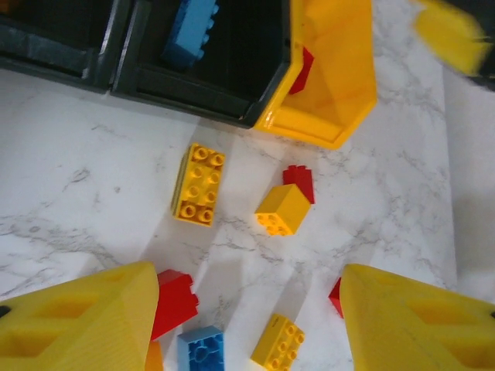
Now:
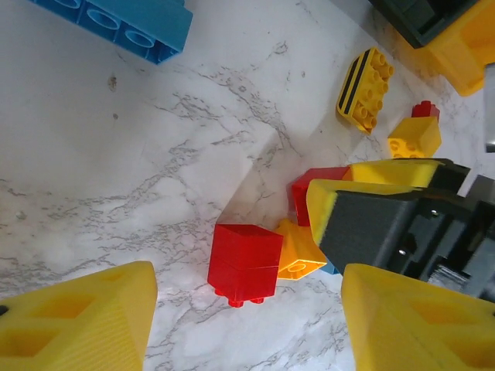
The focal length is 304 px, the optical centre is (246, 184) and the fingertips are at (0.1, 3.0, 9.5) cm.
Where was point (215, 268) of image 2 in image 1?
out of view
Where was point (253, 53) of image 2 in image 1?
[42, 191]
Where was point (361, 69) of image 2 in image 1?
[185, 166]
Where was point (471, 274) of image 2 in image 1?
out of view
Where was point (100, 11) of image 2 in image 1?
out of view
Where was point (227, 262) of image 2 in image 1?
out of view
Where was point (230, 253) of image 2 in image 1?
out of view
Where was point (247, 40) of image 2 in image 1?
[30, 182]
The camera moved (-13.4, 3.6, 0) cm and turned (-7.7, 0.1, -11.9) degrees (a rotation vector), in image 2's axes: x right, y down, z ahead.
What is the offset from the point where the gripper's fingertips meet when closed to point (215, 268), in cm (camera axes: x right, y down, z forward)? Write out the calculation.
Match in image 1: out of view, so can't triangulate
Estimated depth ≈ 18.7 cm
Right of the camera = (x - centre x) × depth / focal length = (215 - 246) × 18.7 / 304 = -1.9 cm
Down from the camera = (y - centre y) × depth / focal length = (268 - 184) × 18.7 / 304 = 5.2 cm
From the fingertips = (right, down, depth) - fingertips = (-1.9, 5.2, 18.7) - (0.1, 3.0, 9.5) = (-2.0, 2.2, 9.2) cm
Between the fingers? no
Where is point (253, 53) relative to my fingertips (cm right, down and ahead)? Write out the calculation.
Match in image 1: (42, 191)
Lens distortion: small
Corrected for the turn = (42, 191) rotated by (7.7, -0.1, 11.9) degrees = (45, 107)
Parallax in x = 45 - 253 = -208 px
Pixels from centre = 45 - 246 = -201 px
Depth = (focal length × move right - pixels from centre × move ahead) / parallax = (304 × (-13.4) - (-201) × 0) / (-208) = (-4073.6 - 0) / (-208) = -4073.6 / (-208) = 19.6 cm
Right of the camera = (x - centre x) × depth / focal length = (253 - 246) × 19.6 / 304 = 0.5 cm
Down from the camera = (y - centre y) × depth / focal length = (53 - 184) × 19.6 / 304 = -8.4 cm
From the fingertips = (right, down, depth) - fingertips = (0.5, -8.4, 19.6) - (0.1, 3.0, 9.5) = (0.4, -11.4, 10.1) cm
Between the fingers? no
